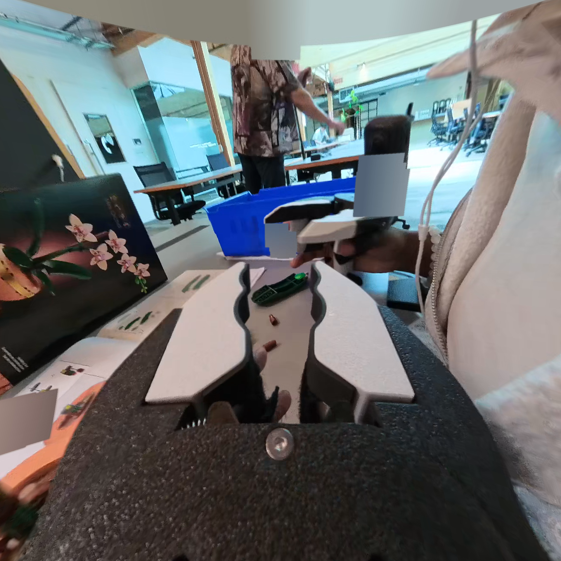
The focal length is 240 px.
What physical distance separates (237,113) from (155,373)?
1.921 metres

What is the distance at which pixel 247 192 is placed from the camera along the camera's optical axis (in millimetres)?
593

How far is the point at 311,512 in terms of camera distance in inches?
1.61

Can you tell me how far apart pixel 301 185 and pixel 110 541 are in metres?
0.580

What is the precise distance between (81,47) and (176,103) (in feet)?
4.827

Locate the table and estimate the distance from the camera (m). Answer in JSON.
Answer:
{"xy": [282, 327], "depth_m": 0.269}

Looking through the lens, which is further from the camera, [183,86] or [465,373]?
[183,86]

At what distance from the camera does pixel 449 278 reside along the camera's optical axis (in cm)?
19.0

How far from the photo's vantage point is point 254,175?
5.981 feet

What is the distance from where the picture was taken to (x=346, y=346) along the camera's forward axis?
76mm

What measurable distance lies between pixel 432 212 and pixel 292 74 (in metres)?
1.902

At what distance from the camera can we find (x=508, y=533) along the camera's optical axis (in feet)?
0.135

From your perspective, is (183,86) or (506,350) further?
(183,86)

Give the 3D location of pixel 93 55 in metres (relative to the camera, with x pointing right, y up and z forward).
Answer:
(-3.109, 3.747, 3.923)

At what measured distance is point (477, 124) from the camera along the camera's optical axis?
14.954ft

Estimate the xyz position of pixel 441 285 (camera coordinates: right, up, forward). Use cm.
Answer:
(13.6, -0.4, 19.9)

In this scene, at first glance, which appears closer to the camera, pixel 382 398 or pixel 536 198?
pixel 382 398

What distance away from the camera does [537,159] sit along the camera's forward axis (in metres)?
0.108
